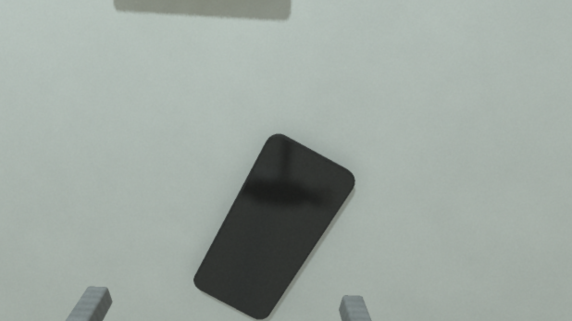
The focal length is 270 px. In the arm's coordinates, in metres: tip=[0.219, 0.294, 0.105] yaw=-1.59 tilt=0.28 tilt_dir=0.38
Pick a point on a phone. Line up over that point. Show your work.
Phone: at (273, 226)
Spot straight below the gripper: (250, 226)
Offset right in the image ~ 0.017 m
Offset up in the image ~ 0.002 m
Image right, in the arm's axes = (cos(yaw), sin(yaw)) = (cos(-1.59), sin(-1.59)) = (-0.019, -1.000)
Image up, in the arm's axes = (-sin(yaw), cos(yaw)) = (1.000, -0.019)
Move = offset right * image right + offset up * image up = 0.017 * (-0.019, -1.000) + 0.002 * (1.000, -0.019) = (0.002, -0.017) m
Goal = tip + move = (0.219, 0.294) + (0.002, -0.017) = (0.221, 0.277) m
Distance to move = sqrt(0.002**2 + (-0.017)**2) = 0.017 m
Already lined up (within 0.02 m)? 0.017 < 0.02, so yes
